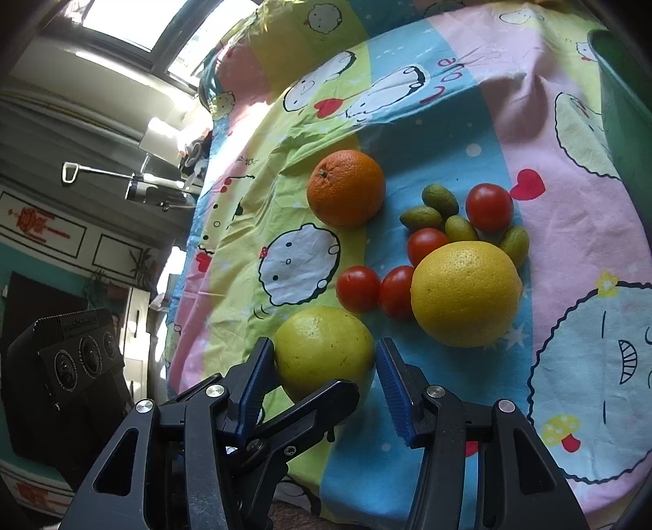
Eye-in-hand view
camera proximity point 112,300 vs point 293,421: point 293,421
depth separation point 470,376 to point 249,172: 10.2 inches
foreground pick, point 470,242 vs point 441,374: point 470,242
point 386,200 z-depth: 7.6 inches
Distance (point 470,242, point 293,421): 4.3 inches
